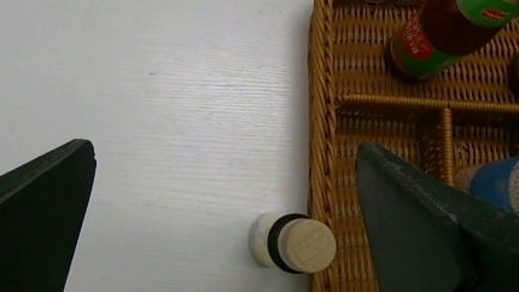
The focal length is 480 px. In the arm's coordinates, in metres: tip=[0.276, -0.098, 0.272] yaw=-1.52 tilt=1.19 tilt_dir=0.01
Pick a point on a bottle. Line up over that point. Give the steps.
Bottle: at (461, 18)
Where the gripper would land: (202, 209)
Error right in the picture: about 0.166 m
Error up in the picture: about 0.116 m
Picture right, in the arm's axes = (cos(yaw), sin(yaw)) = (cos(-1.52), sin(-1.52)) = (0.051, -0.999)
Picture up, in the arm's axes = (-sin(yaw), cos(yaw)) = (0.999, 0.051)
Move = error right * picture right + error up * picture up = 0.166 * (0.051, -0.999) + 0.116 * (0.999, 0.051) = (0.124, -0.160) m
Target = tip + move = (0.276, -0.098) + (0.124, -0.160) = (0.400, -0.258) m
Distance to move = sqrt(0.124^2 + (-0.160)^2) = 0.202 m
Lined up before moving (within 0.02 m)? 0.202 >= 0.02, so no
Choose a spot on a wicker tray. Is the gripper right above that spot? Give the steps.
Wicker tray: at (456, 121)
Where the gripper would land: (202, 209)
Error right in the picture: about 0.216 m
Error up in the picture: about 0.074 m
Picture right, in the arm's axes = (cos(yaw), sin(yaw)) = (cos(-1.52), sin(-1.52)) = (0.051, -0.999)
Picture up, in the arm's axes = (-sin(yaw), cos(yaw)) = (0.999, 0.051)
Move = error right * picture right + error up * picture up = 0.216 * (0.051, -0.999) + 0.074 * (0.999, 0.051) = (0.085, -0.212) m
Target = tip + move = (0.276, -0.098) + (0.085, -0.212) = (0.361, -0.310) m
Distance to move = sqrt(0.085^2 + (-0.212)^2) = 0.228 m
Lined up (within 0.02 m)? 0.228 >= 0.02, so no
